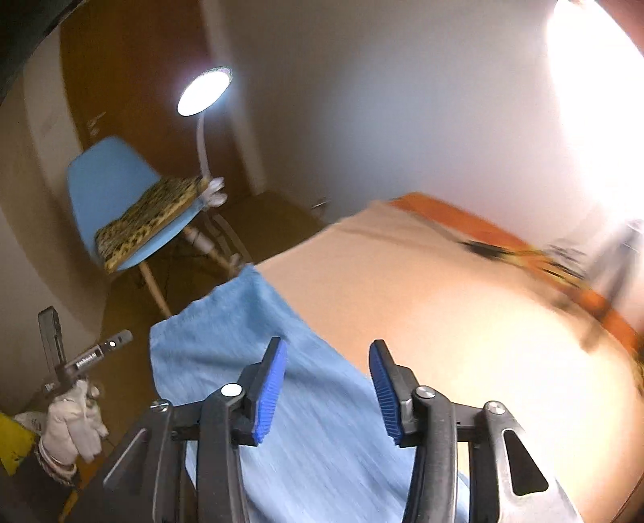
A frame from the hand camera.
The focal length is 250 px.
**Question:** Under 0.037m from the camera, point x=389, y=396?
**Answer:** No.

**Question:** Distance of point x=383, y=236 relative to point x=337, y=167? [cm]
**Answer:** 47.8

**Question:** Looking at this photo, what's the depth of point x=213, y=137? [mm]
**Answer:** 1224

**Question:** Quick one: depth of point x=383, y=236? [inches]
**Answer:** 16.9

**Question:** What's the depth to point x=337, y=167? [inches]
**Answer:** 31.2

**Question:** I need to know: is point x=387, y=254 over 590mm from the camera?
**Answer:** No.

